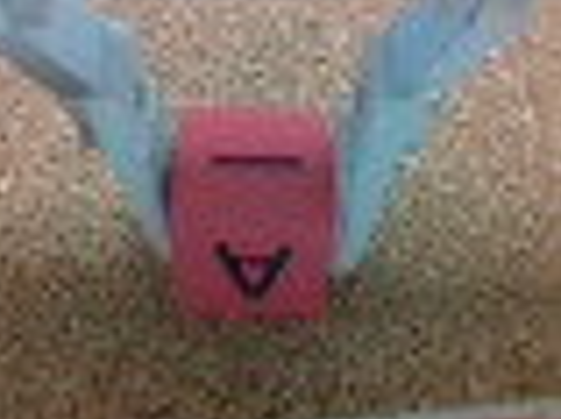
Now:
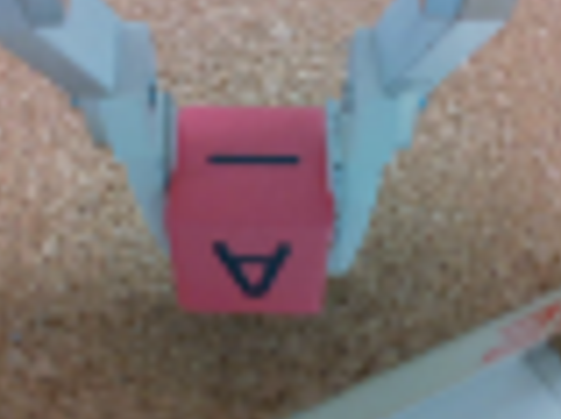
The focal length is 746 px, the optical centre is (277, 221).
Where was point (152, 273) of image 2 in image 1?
[93, 240]
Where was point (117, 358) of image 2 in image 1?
[15, 315]
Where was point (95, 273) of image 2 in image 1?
[37, 223]
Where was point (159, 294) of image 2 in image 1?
[90, 264]
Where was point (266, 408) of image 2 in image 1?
out of view
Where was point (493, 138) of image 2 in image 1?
[531, 207]
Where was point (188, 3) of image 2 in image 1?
out of view
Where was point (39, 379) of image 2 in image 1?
out of view
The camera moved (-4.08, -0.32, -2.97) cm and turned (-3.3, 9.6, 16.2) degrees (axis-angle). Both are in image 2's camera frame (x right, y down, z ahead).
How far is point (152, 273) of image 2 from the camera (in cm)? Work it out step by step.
In image 1: (93, 240)
Lens distortion: small
Corrected for the turn = (93, 240) rotated by (3.3, -9.6, -16.2) degrees = (-37, 269)
Shift in x = -37 - 152 = -189 px
Pixels from centre = -37 - 277 = -314 px
Depth = (focal length * move right - pixels from centre * move ahead) / shift = (746 * (-4.08) - (-314) * (-2.97)) / (-189) = (-3043.68 - 932.58) / (-189) = -3976.26 / (-189) = 21.0 cm
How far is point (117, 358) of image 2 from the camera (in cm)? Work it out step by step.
In image 1: (15, 315)
Lens distortion: small
Corrected for the turn = (15, 315) rotated by (3.3, -9.6, -16.2) degrees = (-97, 369)
Shift in x = -97 - 117 = -214 px
Pixels from centre = -97 - 277 = -374 px
Depth = (focal length * move right - pixels from centre * move ahead) / shift = (746 * (-4.08) - (-374) * (-2.97)) / (-214) = (-3043.68 - 1110.78) / (-214) = -4154.46 / (-214) = 19.4 cm
